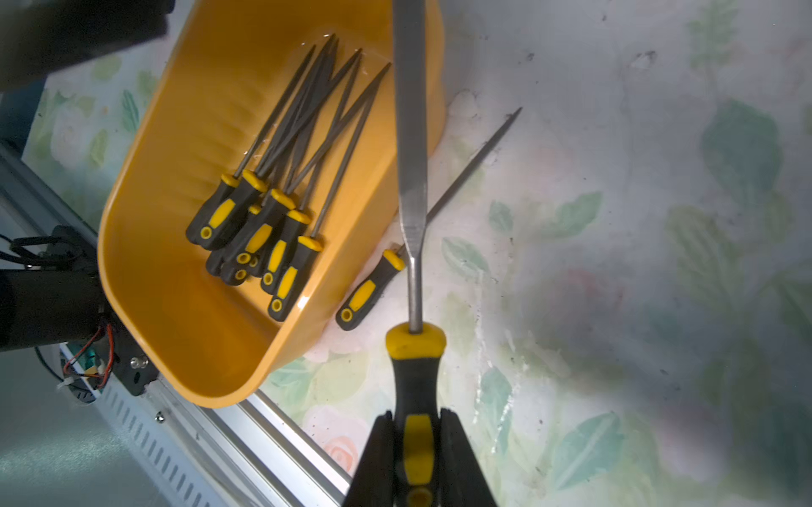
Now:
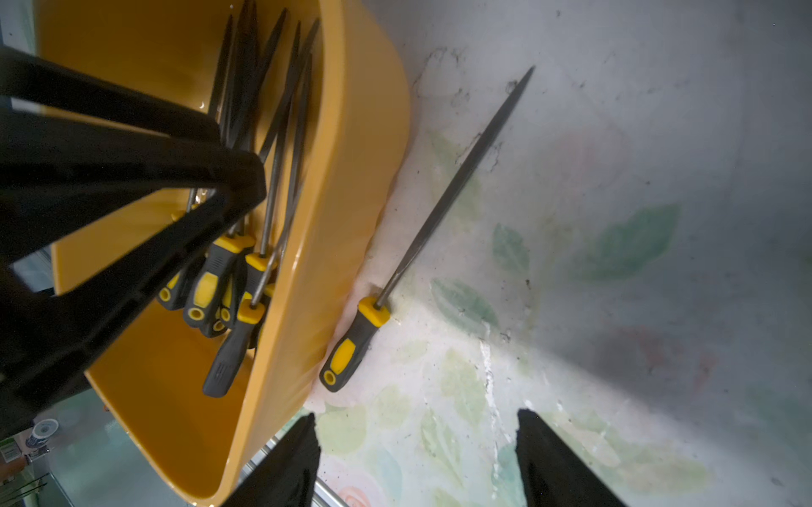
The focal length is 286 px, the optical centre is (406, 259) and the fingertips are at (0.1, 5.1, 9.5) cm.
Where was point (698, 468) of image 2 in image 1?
[619, 369]
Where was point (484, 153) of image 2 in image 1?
[488, 153]
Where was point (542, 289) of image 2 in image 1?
[521, 244]
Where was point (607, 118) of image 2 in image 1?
[562, 140]
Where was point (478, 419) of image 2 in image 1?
[467, 350]
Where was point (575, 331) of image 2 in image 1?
[542, 274]
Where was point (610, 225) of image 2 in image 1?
[564, 202]
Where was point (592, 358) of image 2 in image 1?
[553, 293]
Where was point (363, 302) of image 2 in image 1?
[388, 251]
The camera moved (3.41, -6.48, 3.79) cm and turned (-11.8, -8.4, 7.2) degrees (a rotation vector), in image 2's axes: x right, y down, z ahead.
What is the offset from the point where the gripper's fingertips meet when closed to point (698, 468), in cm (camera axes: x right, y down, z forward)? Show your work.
Same point in image 1: (619, 369)
Lens distortion: small
With the camera's turn undone = (619, 369) rotated by (11.8, 8.4, -7.2) degrees = (689, 284)
Disparity in y = 284 - 468 = -184 px
Pixels from centre = 284 - 259 = 25 px
Depth = (focal length * move down - pixels from centre * move ahead) / disparity = (286 * (-6.48) - 25 * 3.79) / (-184) = (-1853.28 - 94.75) / (-184) = -1948.03 / (-184) = 10.6 cm
Right of the camera ~ 10.9 cm
Down from the camera ~ 7.3 cm
From the fingertips = (right, down, depth) - fingertips = (10.9, 7.3, 10.6) - (0.1, 5.1, 9.5) = (10.8, 2.2, 1.1) cm
Is that point where the fingertips would close? no
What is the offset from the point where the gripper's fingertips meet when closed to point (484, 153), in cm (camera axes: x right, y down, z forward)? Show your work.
Same point in image 1: (488, 153)
Lens distortion: small
With the camera's turn undone = (488, 153) rotated by (11.8, 8.4, -7.2) degrees = (528, 56)
Disparity in y = 56 - 153 = -97 px
Pixels from centre = 56 - 259 = -203 px
Depth = (focal length * move down - pixels from centre * move ahead) / disparity = (286 * (-6.48) - (-203) * 3.79) / (-97) = (-1853.28 - (-769.37)) / (-97) = -1083.91 / (-97) = 11.2 cm
Right of the camera ~ 3.0 cm
Down from the camera ~ -3.9 cm
From the fingertips = (right, down, depth) - fingertips = (3.0, -3.9, 11.2) - (0.1, 5.1, 9.5) = (2.9, -9.0, 1.7) cm
Is that point where the fingertips would close? no
